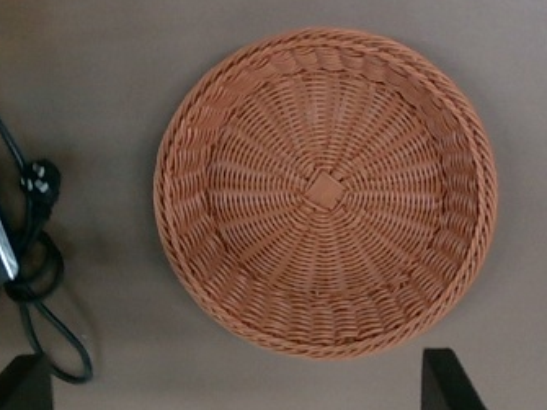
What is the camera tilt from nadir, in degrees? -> 17 degrees
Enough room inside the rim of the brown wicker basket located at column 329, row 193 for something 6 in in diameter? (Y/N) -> Y
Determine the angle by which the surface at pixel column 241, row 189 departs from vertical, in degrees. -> 88 degrees
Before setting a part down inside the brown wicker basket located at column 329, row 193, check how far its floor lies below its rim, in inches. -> 2 in
